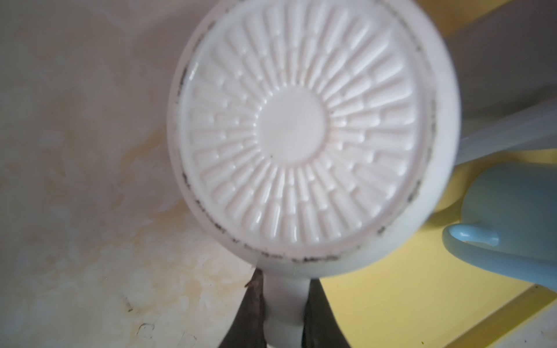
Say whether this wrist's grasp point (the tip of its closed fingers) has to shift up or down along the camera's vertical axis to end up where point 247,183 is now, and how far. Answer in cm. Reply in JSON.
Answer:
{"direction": "up", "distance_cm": 4.5}

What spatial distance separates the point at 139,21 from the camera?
137 mm

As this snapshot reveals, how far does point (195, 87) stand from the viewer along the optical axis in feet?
0.201

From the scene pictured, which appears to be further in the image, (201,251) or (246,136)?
(201,251)

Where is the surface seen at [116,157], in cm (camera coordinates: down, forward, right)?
(-0.7, 14.3, -12.1)

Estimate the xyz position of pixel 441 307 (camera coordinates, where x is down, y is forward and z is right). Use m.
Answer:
(0.117, 0.172, 0.142)

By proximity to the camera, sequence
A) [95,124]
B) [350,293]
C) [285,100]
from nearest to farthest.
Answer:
[285,100], [95,124], [350,293]

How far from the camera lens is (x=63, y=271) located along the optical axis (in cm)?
14.8

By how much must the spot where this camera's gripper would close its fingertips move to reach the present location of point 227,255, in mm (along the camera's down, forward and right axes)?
(16, 61, -43)

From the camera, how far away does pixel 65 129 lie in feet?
0.457

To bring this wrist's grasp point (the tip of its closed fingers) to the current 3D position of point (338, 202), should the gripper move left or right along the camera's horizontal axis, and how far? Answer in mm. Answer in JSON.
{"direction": "right", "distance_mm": 17}

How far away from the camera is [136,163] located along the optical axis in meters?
0.145

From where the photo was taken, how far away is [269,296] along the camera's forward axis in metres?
0.071

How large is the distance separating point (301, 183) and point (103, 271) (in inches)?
7.22

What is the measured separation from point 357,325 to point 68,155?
0.260 m

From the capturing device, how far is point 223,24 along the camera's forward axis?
6.0 centimetres

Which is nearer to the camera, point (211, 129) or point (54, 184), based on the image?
point (211, 129)

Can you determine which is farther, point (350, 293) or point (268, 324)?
point (350, 293)

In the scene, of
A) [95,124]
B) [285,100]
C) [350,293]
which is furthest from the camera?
[350,293]

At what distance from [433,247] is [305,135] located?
0.585 ft

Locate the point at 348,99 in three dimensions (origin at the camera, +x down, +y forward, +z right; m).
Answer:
(-0.019, 0.058, 0.020)

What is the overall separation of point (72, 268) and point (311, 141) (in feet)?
0.675

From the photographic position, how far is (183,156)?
0.062 meters

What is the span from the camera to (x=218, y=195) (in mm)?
62

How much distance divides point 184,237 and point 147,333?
81 mm

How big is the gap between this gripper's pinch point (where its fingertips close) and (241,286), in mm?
83

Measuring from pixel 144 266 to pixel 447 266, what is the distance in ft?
0.828
